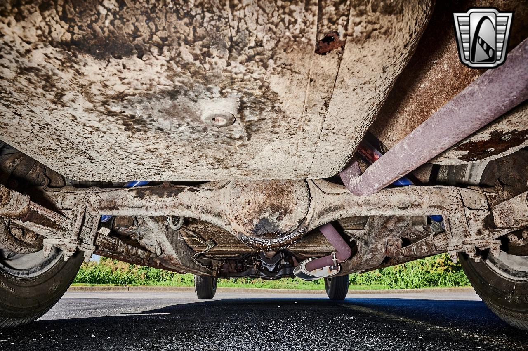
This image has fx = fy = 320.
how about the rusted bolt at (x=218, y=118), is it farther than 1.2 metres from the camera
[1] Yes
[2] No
[2]
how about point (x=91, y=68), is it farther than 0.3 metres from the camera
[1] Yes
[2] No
[1]
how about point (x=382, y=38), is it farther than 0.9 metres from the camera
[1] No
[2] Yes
[1]
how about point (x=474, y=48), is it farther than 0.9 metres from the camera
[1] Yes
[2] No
[2]
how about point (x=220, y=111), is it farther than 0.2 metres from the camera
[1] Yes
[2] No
[1]
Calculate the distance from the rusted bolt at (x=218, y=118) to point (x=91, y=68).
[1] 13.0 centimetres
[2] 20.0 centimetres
[2]
